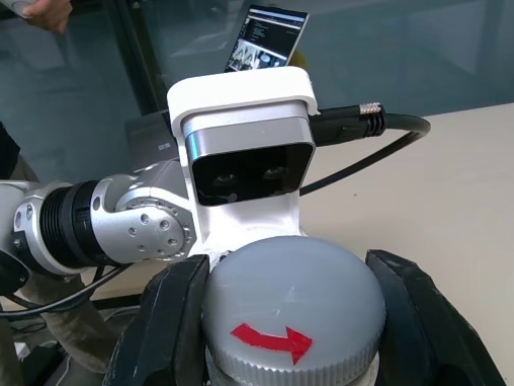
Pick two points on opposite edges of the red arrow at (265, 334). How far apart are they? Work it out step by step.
True size ≈ 1.7 cm
Edges: (241, 324), (306, 352)
Size in the image = sqrt((306 - 241)^2 + (352 - 324)^2) = 71 px
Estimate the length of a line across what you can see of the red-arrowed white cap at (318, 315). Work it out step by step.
True size ≈ 4.7 cm
Edges: (203, 315), (384, 315)
Size in the image = 384 - 203 = 181 px
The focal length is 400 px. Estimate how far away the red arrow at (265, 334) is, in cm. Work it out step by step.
Depth = focal length * true size / size in the image = 400 * 1.7 / 71 = 9.6 cm
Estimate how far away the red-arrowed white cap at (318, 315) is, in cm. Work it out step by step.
Depth = focal length * true size / size in the image = 400 * 4.7 / 181 = 10.4 cm
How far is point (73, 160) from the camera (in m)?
1.13
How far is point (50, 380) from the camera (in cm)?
118.4
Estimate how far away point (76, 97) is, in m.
1.02
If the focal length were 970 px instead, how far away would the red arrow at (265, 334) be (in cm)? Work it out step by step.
Depth = focal length * true size / size in the image = 970 * 1.7 / 71 = 23.2 cm
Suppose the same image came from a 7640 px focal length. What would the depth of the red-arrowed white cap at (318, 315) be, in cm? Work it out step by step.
Depth = focal length * true size / size in the image = 7640 * 4.7 / 181 = 198.4 cm
